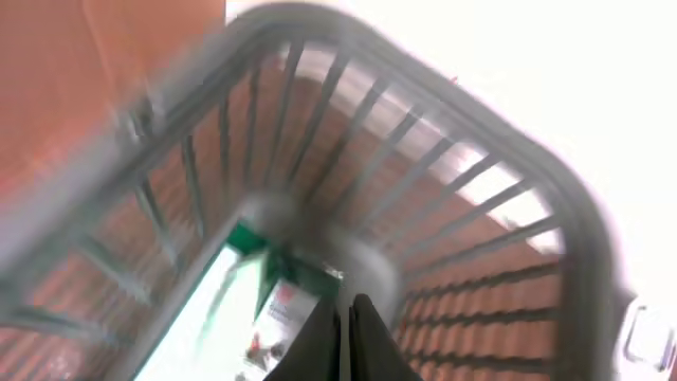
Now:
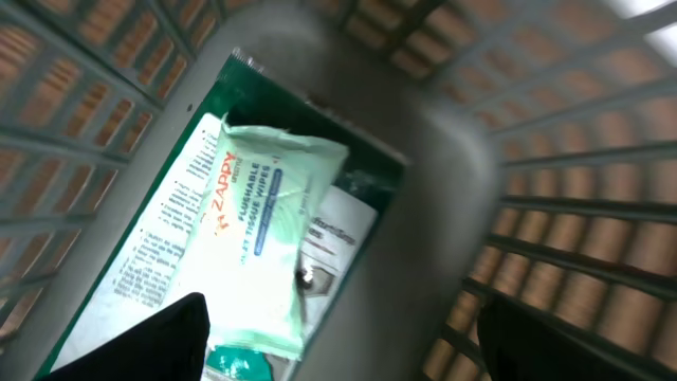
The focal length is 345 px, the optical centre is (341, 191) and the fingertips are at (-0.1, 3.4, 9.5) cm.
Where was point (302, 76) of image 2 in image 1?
[281, 231]
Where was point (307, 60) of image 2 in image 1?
[285, 222]
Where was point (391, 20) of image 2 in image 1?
[332, 196]
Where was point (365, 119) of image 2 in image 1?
[317, 252]
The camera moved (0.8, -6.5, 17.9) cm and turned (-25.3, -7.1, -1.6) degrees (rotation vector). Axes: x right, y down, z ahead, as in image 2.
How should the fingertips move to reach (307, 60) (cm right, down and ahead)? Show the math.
Same point in image 1: (285, 222)
Lens distortion: small
Without the rotation = (285, 222) rotated by (25.3, 7.1, 1.6) degrees = (328, 64)
Shift in x = 328 - 307 = 21 px
Pixels from centre = 328 - 341 = -13 px
Depth = (focal length * move right - pixels from centre * move ahead) / shift = (345 * 0.8 - (-13) * 17.9) / 21 = (276 - (-232.7)) / 21 = 508.7 / 21 = 24.2 cm
Right of the camera = (x - centre x) * depth / focal length = (307 - 341) * 24.2 / 345 = -2.4 cm
Down from the camera = (y - centre y) * depth / focal length = (60 - 191) * 24.2 / 345 = -9.2 cm
Offset = (right, down, depth) - fingertips = (-2.4, -9.2, 24.2) - (-0.1, 3.4, 9.5) = (-2.3, -12.6, 14.7) cm
If I closed now, would that point be between the fingertips? no
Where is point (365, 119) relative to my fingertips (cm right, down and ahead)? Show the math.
Same point in image 1: (317, 252)
Lens distortion: small
Without the rotation = (317, 252) rotated by (25.3, 7.1, 1.6) degrees = (361, 97)
Shift in y = 97 - 119 = -22 px
Pixels from centre = 97 - 191 = -94 px
Depth = (focal length * move down - pixels from centre * move ahead) / shift = (345 * (-6.5) - (-94) * 17.9) / (-22) = (-2242.5 - (-1682.6)) / (-22) = -559.9 / (-22) = 25.4 cm
Right of the camera = (x - centre x) * depth / focal length = (365 - 341) * 25.4 / 345 = 1.8 cm
Down from the camera = (y - centre y) * depth / focal length = (119 - 191) * 25.4 / 345 = -5.3 cm
Offset = (right, down, depth) - fingertips = (1.8, -5.3, 25.4) - (-0.1, 3.4, 9.5) = (1.9, -8.7, 15.9) cm
If I closed now, would that point be between the fingertips? no
